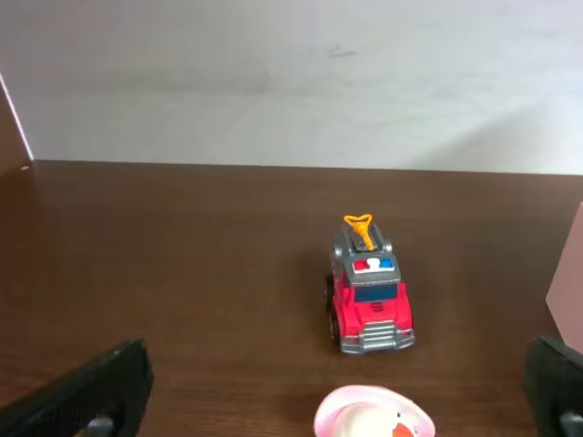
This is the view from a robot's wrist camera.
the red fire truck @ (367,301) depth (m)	0.30
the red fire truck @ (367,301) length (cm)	11
